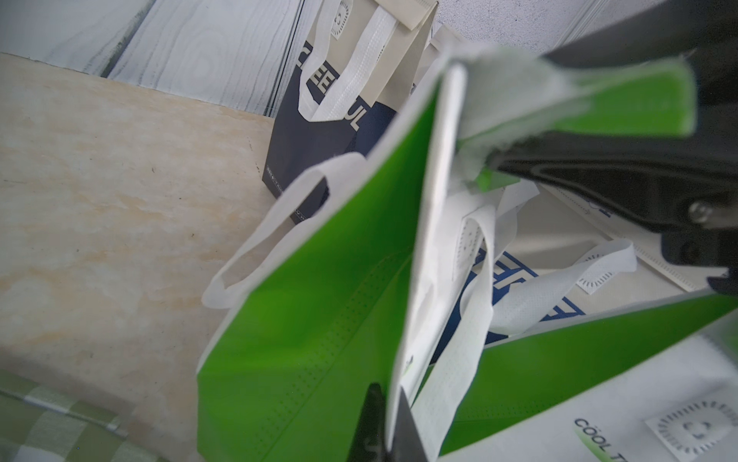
Looking down the gripper's axis, the fingertips are behind the navy bag located at 312,131 by 9 inches.
To aim directly at the navy bag located at 312,131, the end effector must shift, in its own camera frame, up.
For alignment with the navy bag located at 312,131, the direction of travel is left.
